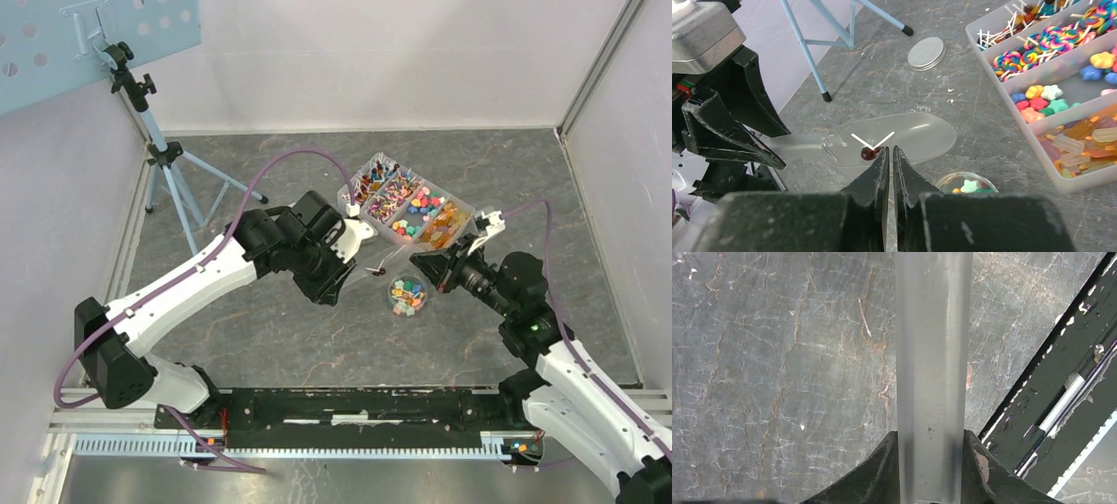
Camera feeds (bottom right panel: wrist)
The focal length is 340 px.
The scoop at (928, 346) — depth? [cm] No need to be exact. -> 11 cm
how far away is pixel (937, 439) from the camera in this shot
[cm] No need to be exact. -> 12 cm
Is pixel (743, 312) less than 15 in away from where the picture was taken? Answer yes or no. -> Yes
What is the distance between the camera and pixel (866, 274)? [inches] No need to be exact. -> 11 in
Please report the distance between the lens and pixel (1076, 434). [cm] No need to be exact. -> 35 cm
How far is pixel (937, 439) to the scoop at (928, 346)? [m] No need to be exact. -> 0.04 m
